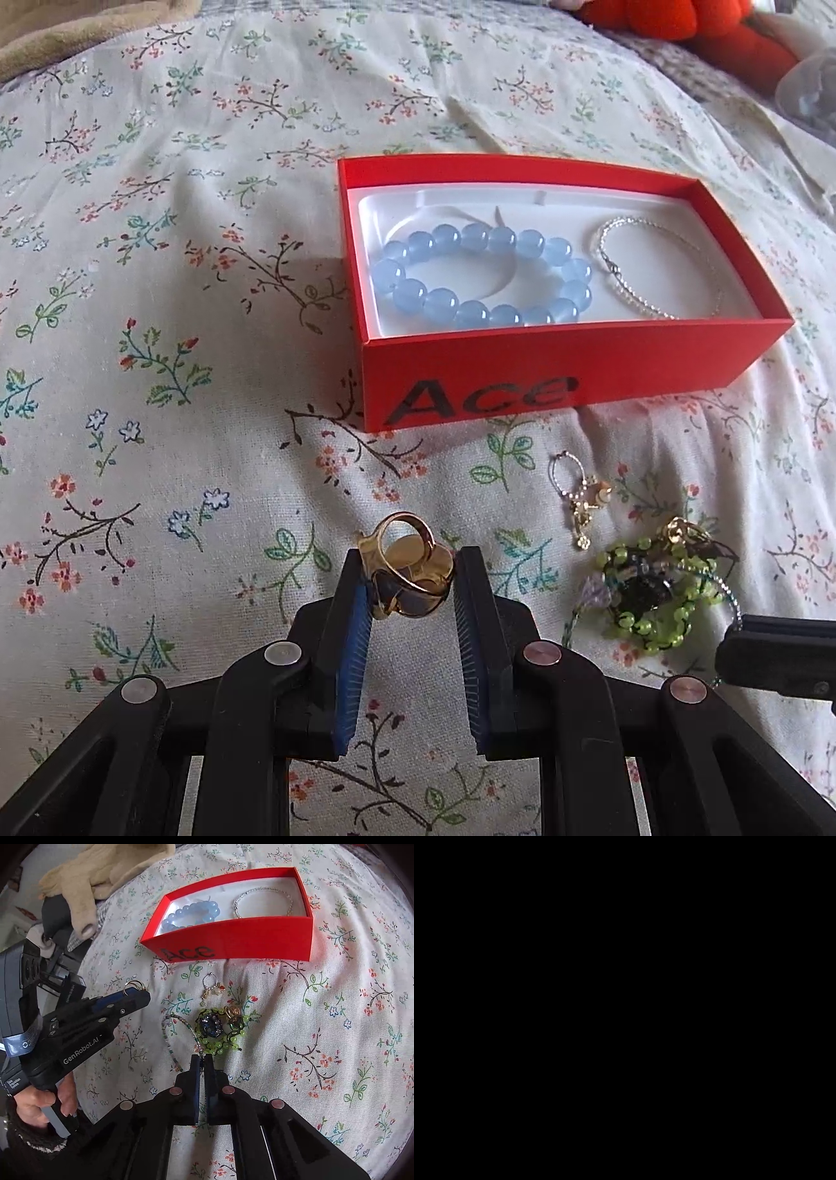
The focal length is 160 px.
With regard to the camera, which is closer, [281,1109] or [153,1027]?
[281,1109]

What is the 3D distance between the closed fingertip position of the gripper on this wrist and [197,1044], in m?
0.031

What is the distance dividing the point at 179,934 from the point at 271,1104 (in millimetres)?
155

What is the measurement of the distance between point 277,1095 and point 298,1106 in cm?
2.0

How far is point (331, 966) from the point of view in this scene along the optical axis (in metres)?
0.107

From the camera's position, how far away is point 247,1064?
125mm

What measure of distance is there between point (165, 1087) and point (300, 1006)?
0.152m

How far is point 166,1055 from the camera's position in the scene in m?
0.167

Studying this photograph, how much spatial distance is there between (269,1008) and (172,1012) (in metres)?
0.105

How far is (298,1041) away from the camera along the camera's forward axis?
4.34 inches

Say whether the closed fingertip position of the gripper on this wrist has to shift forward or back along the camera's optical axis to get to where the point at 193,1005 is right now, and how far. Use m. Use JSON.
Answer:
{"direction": "forward", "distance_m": 0.042}

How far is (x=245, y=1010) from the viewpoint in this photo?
0.456 ft

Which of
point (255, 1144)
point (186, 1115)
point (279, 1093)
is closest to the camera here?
point (255, 1144)

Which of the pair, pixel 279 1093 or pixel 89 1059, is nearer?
pixel 279 1093

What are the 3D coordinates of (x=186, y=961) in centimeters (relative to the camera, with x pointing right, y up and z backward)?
(-2.1, 7.3, -19.4)

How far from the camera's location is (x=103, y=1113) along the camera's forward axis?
0.183 metres

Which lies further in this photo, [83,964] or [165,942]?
[83,964]

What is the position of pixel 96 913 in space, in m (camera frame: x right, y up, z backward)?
(-0.551, 0.543, -0.550)

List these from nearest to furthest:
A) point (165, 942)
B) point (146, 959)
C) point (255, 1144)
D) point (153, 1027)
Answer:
point (255, 1144) → point (165, 942) → point (153, 1027) → point (146, 959)

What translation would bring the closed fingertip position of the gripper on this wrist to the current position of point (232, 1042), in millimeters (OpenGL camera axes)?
(25, 16, -7)

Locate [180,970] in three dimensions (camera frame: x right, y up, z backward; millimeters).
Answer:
(-27, 60, -191)

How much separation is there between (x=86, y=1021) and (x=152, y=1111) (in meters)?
0.087

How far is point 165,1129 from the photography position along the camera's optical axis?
5.3 cm

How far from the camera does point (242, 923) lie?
0.342 ft

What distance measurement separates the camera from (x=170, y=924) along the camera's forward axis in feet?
0.549

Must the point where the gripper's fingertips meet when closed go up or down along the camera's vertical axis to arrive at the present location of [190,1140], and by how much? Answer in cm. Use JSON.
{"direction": "down", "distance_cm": 8.7}
